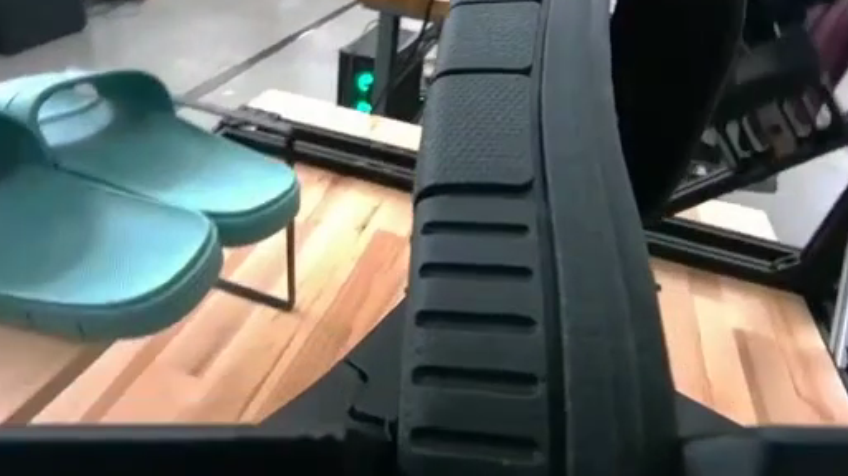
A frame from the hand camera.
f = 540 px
the teal slide at 119,139 depth along approach from the fingertips: 26.2cm
lateral move to align with the teal slide at 119,139: left 21.9cm
